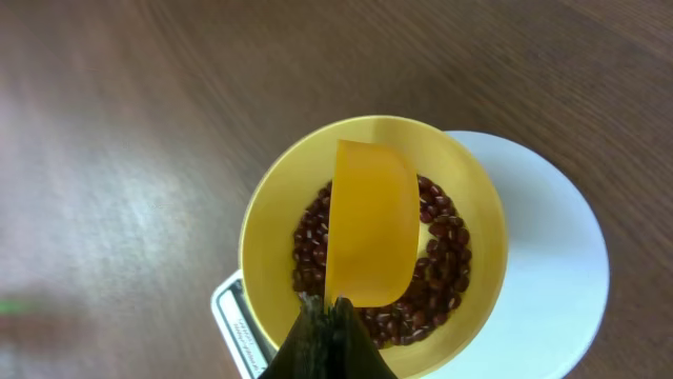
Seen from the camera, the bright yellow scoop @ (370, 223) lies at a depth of 111 millimetres.
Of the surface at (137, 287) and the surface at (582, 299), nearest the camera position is the surface at (582, 299).
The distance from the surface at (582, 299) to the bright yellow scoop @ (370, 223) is 118 millimetres.
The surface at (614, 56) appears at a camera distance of 228 millimetres.
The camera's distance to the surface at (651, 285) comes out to 181 millimetres.
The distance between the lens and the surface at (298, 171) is 184 millimetres.
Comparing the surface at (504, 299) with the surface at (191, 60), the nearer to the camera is the surface at (504, 299).
